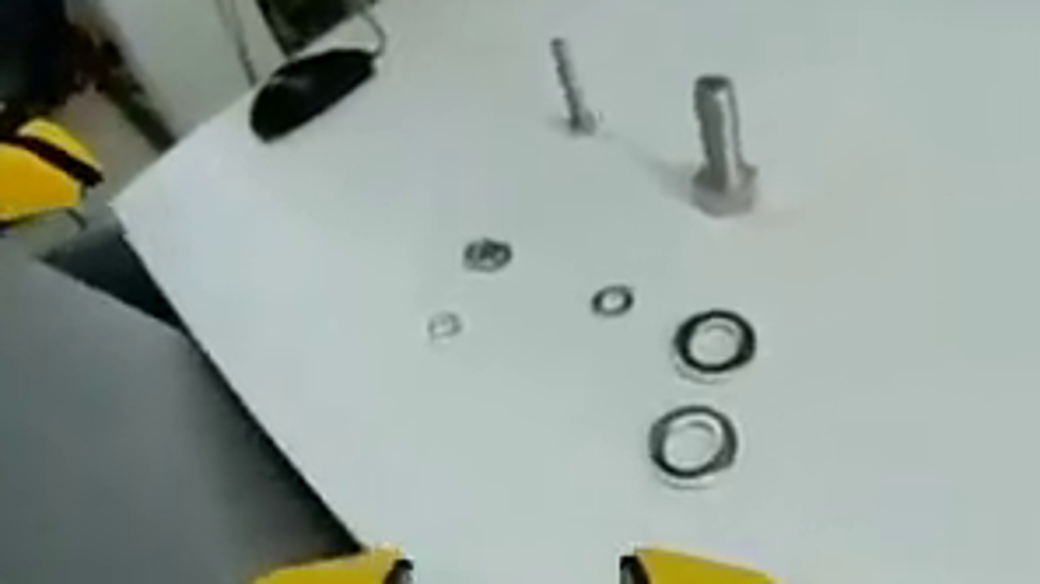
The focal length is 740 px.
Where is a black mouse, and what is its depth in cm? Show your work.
Position in the image: (309, 85)
Edge pixels: (254, 123), (360, 49)
Span in the image = sqrt((360 - 254)^2 + (123 - 49)^2) = 129 px
Physical span: about 10.5 cm
Depth = focal length * physical span / span in the image = 740 * 10.5 / 129 = 60.2 cm
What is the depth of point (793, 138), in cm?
37.8
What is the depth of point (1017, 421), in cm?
22.2
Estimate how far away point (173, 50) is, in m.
2.057
